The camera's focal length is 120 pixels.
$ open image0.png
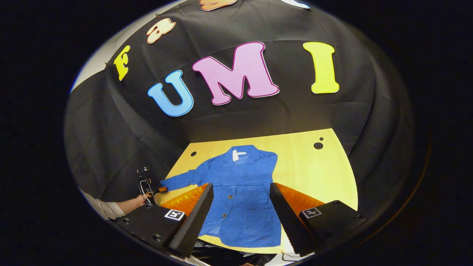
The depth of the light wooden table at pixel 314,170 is 444 mm.
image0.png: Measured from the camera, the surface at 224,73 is 479 mm away.
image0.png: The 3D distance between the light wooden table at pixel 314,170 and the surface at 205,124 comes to 717 mm.
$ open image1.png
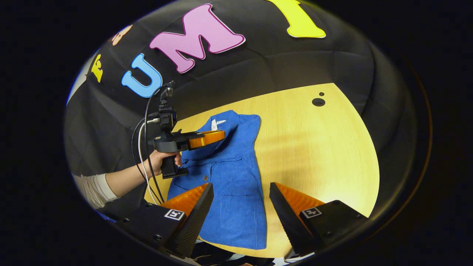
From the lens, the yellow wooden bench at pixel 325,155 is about 259 mm away.
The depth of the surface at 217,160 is 414 mm.
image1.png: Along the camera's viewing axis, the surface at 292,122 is 387 mm out.
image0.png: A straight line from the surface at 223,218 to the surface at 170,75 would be 857 mm long.
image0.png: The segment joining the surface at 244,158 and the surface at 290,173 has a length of 278 mm.
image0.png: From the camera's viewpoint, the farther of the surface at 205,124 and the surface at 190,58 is the surface at 205,124.
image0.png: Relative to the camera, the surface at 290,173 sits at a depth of 491 mm.
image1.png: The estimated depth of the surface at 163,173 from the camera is 271 mm.
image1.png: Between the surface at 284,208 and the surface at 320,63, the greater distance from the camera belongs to the surface at 320,63.
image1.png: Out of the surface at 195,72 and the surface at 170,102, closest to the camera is the surface at 195,72.
